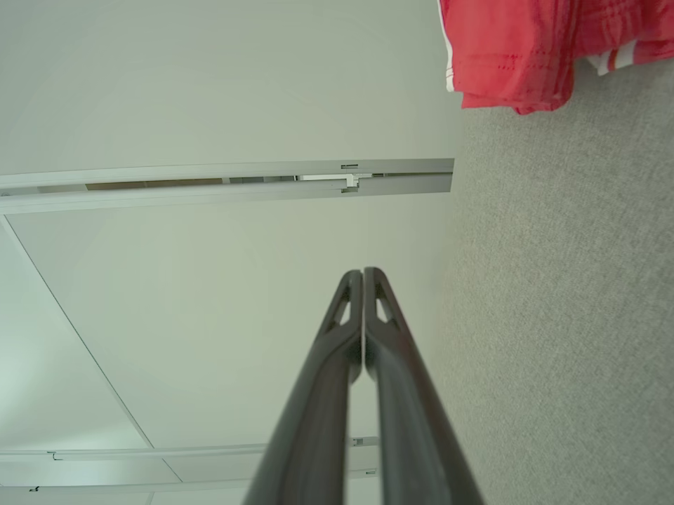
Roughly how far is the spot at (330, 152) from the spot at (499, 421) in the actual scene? 0.566 metres
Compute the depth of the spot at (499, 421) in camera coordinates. 0.288 metres
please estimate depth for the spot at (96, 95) 0.646 metres
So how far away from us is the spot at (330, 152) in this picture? 0.708 metres
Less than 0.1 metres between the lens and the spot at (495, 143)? nope
